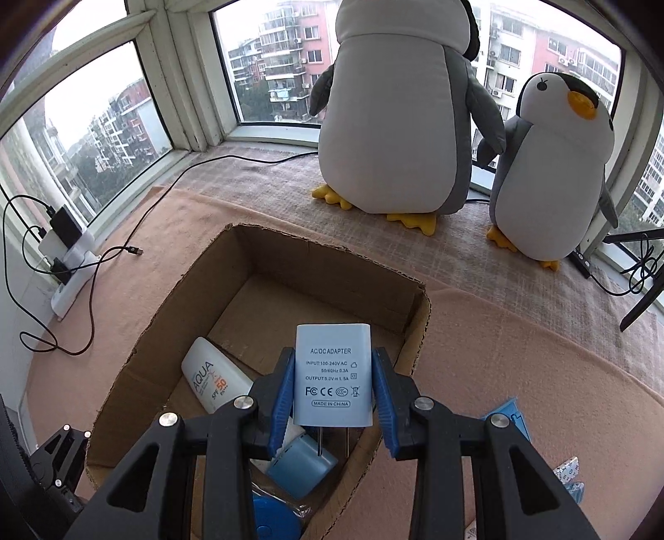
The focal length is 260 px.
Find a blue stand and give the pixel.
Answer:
(511, 412)

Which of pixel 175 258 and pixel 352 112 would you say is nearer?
pixel 352 112

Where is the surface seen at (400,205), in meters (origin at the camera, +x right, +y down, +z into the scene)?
(0.069, -0.086, 0.250)

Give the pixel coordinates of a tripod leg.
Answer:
[645,303]

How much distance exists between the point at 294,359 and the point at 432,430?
0.063m

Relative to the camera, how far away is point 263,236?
0.192 meters

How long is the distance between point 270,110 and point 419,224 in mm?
370

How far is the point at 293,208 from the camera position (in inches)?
11.71

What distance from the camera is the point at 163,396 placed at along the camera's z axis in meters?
0.171

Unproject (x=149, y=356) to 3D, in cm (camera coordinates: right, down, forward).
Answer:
(-14.0, 5.1, 15.4)

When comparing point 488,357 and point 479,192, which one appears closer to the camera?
point 488,357

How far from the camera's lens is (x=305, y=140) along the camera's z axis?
37.2 centimetres

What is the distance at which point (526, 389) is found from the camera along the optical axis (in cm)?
15.9

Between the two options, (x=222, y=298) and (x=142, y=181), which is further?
(x=142, y=181)

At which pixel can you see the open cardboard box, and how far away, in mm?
[137,373], 144 mm

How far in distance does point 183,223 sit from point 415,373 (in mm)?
335

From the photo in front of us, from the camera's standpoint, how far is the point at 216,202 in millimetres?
316

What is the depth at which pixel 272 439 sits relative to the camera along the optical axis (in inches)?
2.56

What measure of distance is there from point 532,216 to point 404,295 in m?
0.171

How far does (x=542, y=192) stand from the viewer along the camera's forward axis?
0.549 feet
